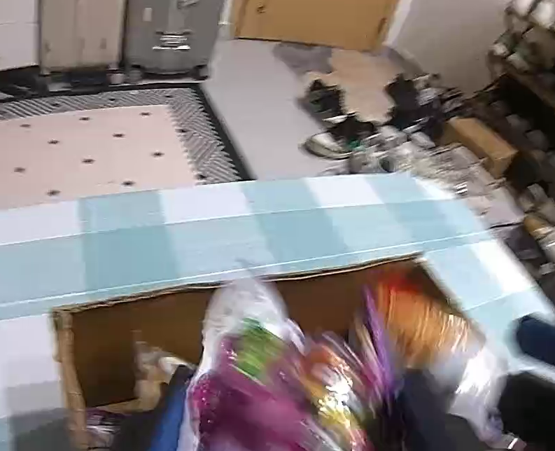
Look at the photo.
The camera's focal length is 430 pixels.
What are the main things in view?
cardboard box, colourful packages, checked tablecloth, shoes, suitcases, rug, door

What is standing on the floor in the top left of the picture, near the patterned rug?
suitcases

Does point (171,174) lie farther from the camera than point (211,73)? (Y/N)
N

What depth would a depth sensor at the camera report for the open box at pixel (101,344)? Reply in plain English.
From where the picture was taken, the open box at pixel (101,344) is about 0.6 ft away.

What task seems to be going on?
Colourful packages are being put into or taken out of a cardboard box on a table.

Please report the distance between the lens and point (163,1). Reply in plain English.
Measured from the camera, point (163,1) is 4.4 ft away.

